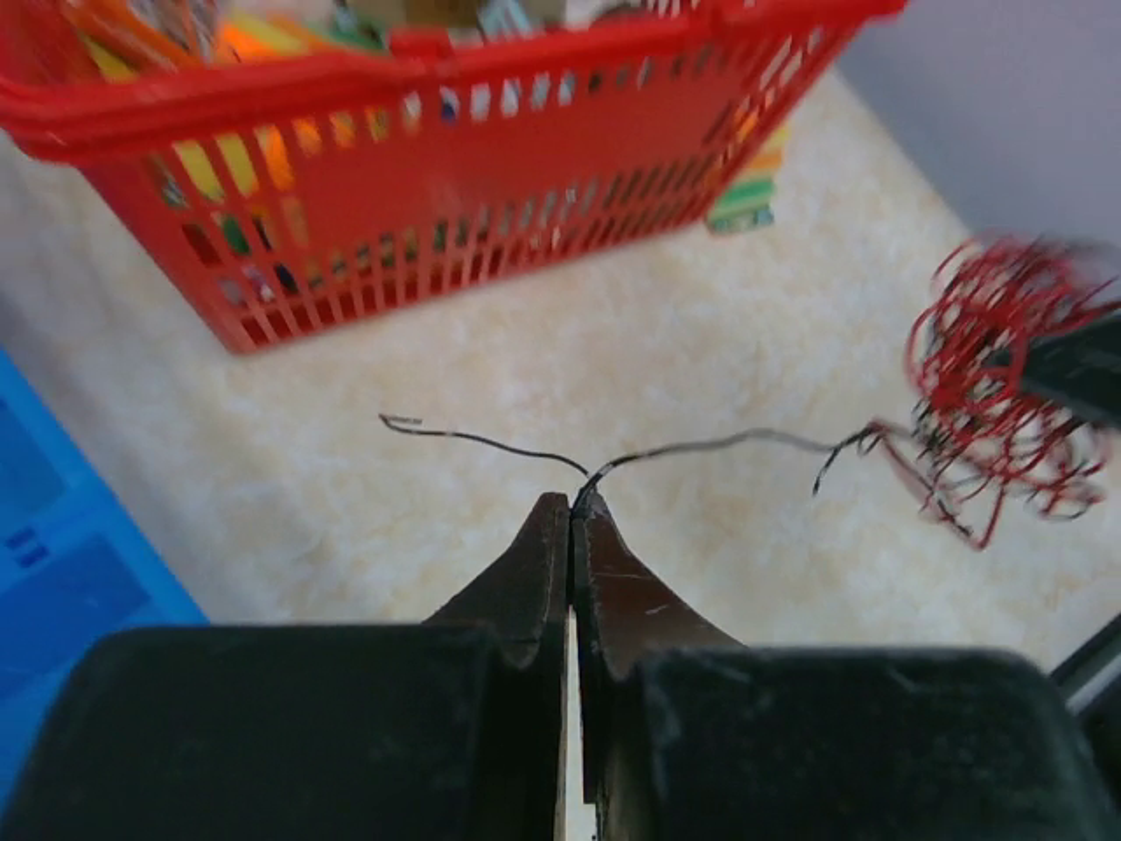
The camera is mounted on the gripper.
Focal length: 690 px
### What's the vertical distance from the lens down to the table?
It's 432 mm up.

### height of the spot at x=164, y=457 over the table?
It's 0 mm up.

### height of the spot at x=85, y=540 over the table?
It's 112 mm up.

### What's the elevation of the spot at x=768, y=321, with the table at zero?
Its height is 0 mm.

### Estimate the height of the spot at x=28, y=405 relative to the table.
It's 111 mm up.

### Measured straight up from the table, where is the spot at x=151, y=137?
It's 225 mm up.

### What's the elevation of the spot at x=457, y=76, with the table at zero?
It's 230 mm up.

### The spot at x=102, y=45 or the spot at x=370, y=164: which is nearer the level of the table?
The spot at x=102, y=45 is lower.

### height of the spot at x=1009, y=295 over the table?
Its height is 220 mm.

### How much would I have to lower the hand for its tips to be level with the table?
The drop is 291 mm.

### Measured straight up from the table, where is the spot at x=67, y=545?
It's 112 mm up.

